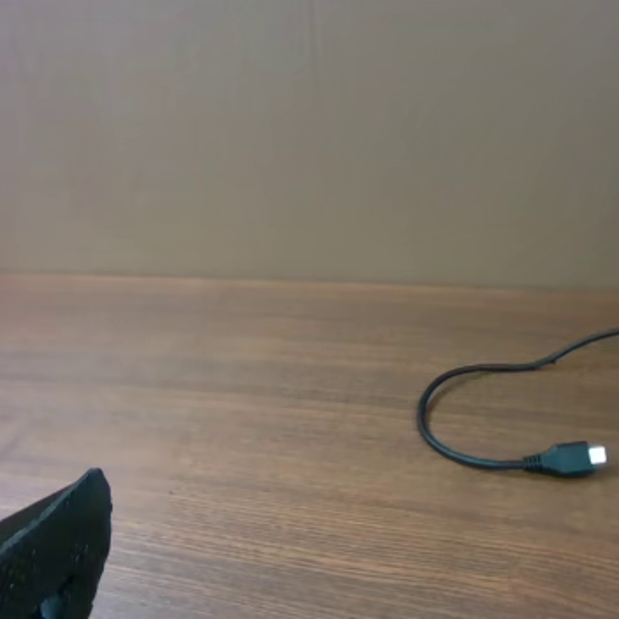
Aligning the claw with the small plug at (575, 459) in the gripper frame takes 0.114 m to the right and 0.162 m down.
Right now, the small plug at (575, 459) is 0.286 m from the gripper tips.
